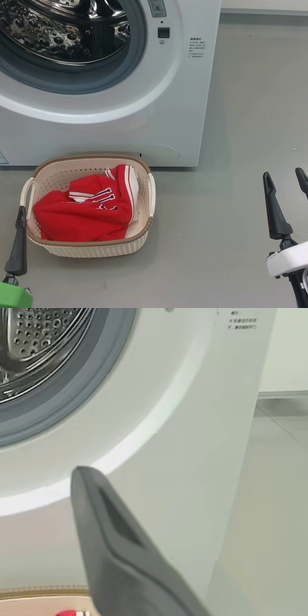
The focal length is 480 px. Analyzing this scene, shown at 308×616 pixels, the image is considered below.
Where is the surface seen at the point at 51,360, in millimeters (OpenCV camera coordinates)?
(-99, -102, 481)

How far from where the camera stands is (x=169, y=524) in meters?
0.623

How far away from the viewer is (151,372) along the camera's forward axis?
51.0 cm

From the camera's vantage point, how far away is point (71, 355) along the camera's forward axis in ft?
1.592

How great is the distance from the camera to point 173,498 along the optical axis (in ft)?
1.982

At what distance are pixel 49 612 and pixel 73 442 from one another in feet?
0.653

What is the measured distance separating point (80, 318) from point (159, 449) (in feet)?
0.560

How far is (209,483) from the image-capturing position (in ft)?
1.969

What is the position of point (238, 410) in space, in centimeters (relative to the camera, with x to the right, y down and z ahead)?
(8.4, -5.5, 55.7)

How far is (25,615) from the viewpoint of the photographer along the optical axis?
547mm

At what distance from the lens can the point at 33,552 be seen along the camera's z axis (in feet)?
1.981

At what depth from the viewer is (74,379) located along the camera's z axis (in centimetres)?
49.8

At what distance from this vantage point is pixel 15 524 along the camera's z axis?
0.569m

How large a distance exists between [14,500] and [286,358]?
0.975m

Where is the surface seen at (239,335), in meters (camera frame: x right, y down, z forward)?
(0.080, -0.124, 0.512)
